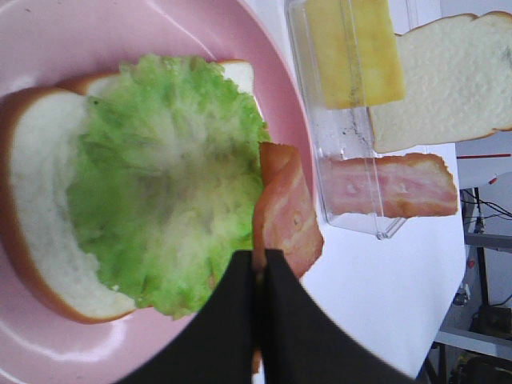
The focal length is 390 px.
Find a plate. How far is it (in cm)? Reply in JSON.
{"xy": [54, 40], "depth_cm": 15.6}
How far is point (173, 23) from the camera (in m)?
0.20
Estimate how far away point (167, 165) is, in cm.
17.0
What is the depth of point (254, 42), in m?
0.21
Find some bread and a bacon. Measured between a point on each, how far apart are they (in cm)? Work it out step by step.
Bread: at (456, 58), depth ≈ 32.3 cm
Bacon: at (417, 187), depth ≈ 25.8 cm
Difference across the image ≈ 11.8 cm
Depth difference = 32.3 − 25.8 = 6.5 cm
Distance = √(difference across the image² + depth difference²) = √(11.8² + 6.5²) = 13.5 cm
